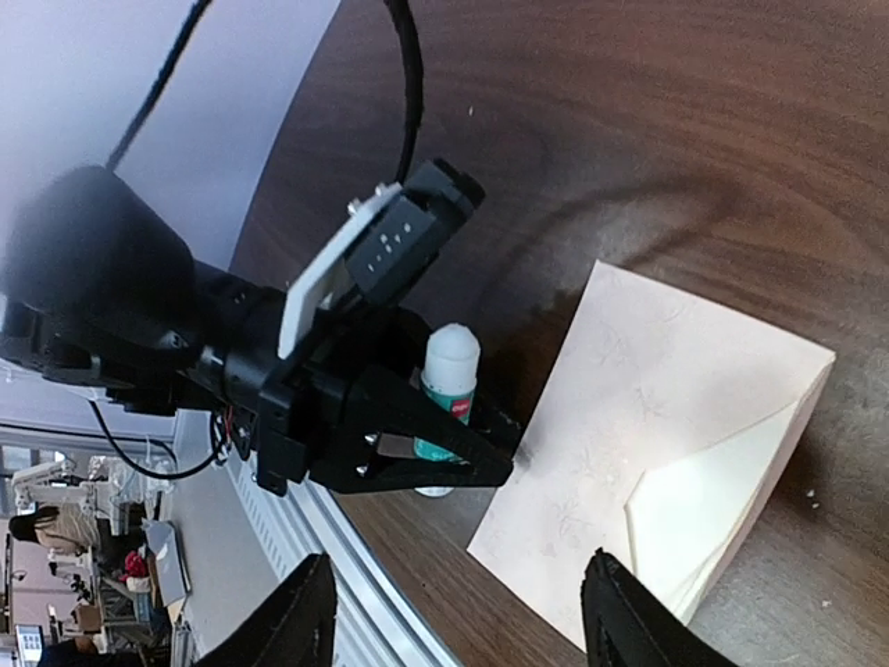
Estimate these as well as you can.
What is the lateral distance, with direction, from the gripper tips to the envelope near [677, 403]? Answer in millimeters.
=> For the envelope near [677, 403]: 88 millimeters right.
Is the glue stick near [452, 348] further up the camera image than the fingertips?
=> Yes.
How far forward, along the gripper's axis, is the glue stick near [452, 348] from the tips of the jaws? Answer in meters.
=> 0.102 meters forward.
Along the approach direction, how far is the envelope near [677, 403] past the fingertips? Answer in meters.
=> Close to 0.084 meters.
